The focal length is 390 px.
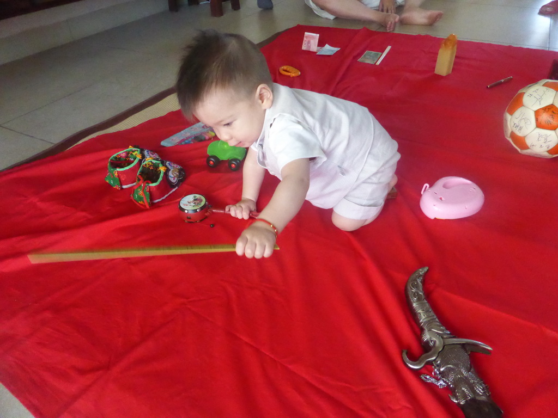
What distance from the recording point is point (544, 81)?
106 cm

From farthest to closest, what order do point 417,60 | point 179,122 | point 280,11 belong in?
point 280,11 > point 417,60 > point 179,122

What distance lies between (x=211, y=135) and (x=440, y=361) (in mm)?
962

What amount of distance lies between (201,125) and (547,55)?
157cm

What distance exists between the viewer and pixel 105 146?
127cm

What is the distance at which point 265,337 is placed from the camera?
0.76 metres

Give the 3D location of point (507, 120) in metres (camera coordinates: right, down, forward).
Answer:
(0.67, -0.26, 1.14)

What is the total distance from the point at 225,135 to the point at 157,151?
57 centimetres

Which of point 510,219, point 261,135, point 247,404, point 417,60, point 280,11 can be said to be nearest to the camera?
point 247,404

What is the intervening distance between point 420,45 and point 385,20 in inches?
20.2

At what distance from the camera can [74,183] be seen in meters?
1.13

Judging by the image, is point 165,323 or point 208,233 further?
point 208,233

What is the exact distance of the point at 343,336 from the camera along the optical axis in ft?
2.49

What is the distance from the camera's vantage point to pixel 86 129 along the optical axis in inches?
56.9

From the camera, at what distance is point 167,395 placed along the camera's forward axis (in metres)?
0.68

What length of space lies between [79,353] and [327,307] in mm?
494

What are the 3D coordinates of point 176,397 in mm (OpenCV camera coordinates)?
(-178, 327, 673)

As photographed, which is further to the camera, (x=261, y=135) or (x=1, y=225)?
(x=1, y=225)

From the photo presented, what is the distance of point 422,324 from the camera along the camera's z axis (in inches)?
29.1

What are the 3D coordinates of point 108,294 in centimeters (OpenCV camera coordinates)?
(-37, 19, 85)

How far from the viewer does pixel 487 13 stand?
2.55 m

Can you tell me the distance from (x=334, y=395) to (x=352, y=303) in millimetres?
197

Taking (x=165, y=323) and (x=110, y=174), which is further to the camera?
(x=110, y=174)
